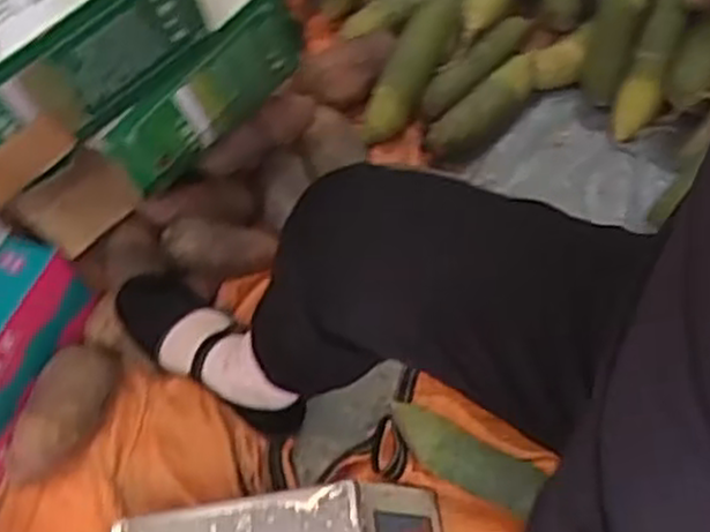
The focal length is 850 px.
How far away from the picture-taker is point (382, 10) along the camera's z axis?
1219 millimetres

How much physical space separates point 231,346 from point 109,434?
18.2cm

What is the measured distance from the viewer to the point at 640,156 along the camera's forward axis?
108.5cm

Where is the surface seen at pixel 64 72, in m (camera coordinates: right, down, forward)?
(-0.255, -0.169, 0.776)

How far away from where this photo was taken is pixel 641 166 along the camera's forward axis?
106.2 centimetres

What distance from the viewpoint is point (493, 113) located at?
3.533 ft

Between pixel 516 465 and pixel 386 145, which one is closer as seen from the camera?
pixel 516 465

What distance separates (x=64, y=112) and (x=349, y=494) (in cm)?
44.0

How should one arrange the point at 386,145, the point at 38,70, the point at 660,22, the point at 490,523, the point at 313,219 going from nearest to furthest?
the point at 313,219 < the point at 38,70 < the point at 490,523 < the point at 660,22 < the point at 386,145

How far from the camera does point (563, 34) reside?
1.160 meters

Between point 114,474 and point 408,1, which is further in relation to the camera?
point 408,1

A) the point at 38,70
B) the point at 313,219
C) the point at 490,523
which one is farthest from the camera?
the point at 490,523

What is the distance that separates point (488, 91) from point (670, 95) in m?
0.224

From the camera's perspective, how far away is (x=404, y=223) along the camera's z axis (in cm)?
56.7

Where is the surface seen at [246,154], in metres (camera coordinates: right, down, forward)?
(-0.129, -0.133, 1.036)

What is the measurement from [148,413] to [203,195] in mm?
267

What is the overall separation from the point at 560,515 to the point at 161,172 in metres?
0.701

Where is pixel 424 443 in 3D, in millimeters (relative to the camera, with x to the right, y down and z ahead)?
(70, 180, 843)

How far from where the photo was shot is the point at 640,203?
3.359 ft

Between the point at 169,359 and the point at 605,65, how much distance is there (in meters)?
0.652

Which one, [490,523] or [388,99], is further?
[388,99]

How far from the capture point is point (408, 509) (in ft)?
2.694

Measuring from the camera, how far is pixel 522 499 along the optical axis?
0.789 meters
